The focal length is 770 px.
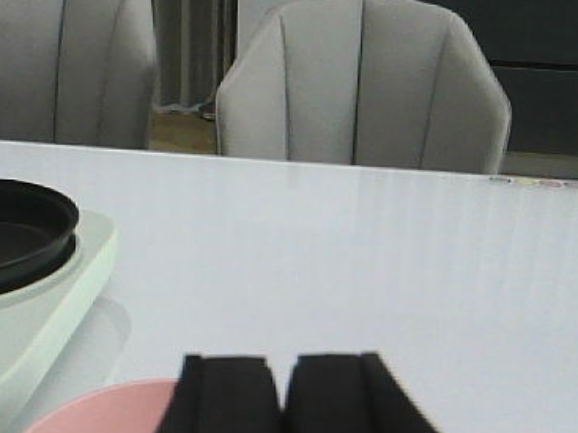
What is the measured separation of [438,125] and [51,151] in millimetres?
663

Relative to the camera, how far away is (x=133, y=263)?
0.64m

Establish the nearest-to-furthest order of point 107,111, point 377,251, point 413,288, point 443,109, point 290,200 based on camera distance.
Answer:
point 413,288
point 377,251
point 290,200
point 443,109
point 107,111

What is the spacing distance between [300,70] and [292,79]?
0.02m

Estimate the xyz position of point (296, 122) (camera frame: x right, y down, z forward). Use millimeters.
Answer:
(14, -163, 1334)

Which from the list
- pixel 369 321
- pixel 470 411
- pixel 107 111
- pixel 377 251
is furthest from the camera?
pixel 107 111

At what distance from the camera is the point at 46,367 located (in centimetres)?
42.1

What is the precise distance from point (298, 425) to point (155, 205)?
0.68 meters

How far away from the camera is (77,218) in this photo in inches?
20.44

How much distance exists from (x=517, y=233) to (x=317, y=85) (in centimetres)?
66.0

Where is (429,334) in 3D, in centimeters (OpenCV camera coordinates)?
(10.0, 8.4, 55.7)

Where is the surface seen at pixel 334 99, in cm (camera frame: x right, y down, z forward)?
(7.9, -20.3, 135.0)

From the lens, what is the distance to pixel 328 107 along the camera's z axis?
4.419 ft

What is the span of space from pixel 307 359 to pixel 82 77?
62.52 inches

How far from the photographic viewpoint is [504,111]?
1.23 m

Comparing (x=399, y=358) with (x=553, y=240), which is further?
(x=553, y=240)

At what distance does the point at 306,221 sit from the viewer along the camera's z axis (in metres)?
0.75

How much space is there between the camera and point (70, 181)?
81.3 cm

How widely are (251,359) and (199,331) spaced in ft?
1.44

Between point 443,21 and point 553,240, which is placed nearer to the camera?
point 553,240

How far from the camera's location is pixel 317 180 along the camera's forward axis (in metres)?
0.87

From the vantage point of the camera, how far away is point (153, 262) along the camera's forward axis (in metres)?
0.64

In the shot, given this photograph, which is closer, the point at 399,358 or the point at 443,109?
the point at 399,358
